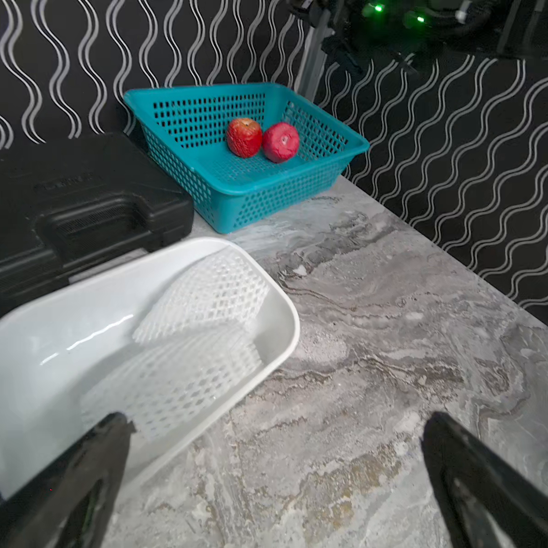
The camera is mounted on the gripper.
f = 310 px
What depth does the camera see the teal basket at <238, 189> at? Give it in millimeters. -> 369 millimeters.
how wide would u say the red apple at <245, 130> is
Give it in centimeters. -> 6.8 centimeters.
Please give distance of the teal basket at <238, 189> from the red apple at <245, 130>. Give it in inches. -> 9.7 inches.
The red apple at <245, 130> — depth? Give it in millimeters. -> 569 millimeters.
